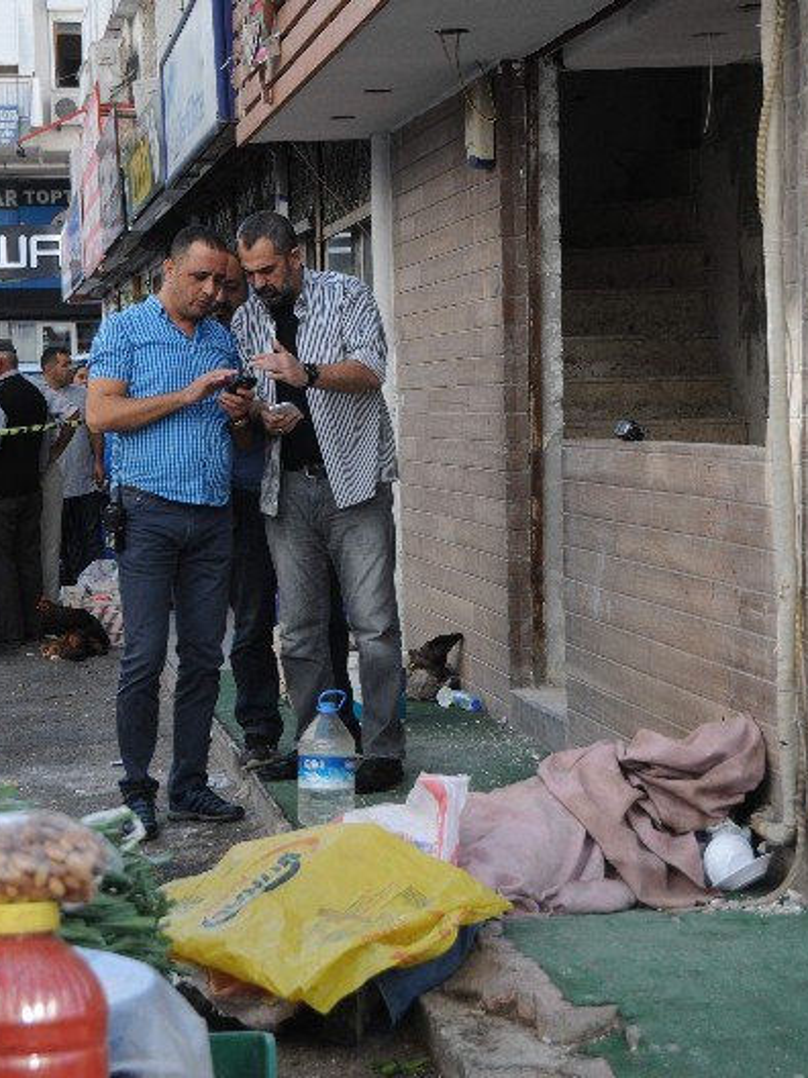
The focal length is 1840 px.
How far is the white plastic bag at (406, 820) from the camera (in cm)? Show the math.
Opposite edges: (342, 819), (461, 819)
Actual size ≈ 36.8 cm
Size in the image = 461 - 342 = 119 px
Distance = focal length × actual size / size in the image = 1840 × 36.8 / 119 = 569.0 cm
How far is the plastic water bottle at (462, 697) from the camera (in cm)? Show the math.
Opposite edges: (436, 696), (483, 703)
Actual size ≈ 23.7 cm
Size in the image = √((483 - 436)² + (703 - 696)²) = 48 px
Distance = focal length × actual size / size in the image = 1840 × 23.7 / 48 = 908.5 cm
